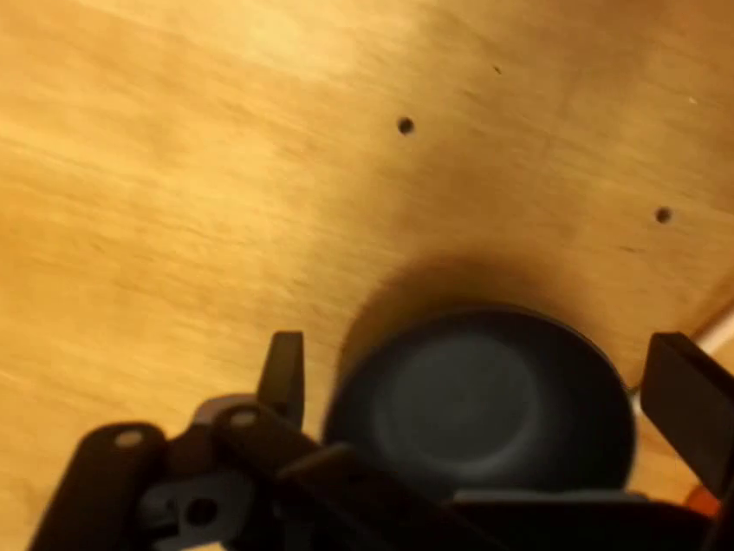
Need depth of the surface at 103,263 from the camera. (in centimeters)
38.9 cm
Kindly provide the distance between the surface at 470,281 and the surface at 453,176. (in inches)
2.5 in
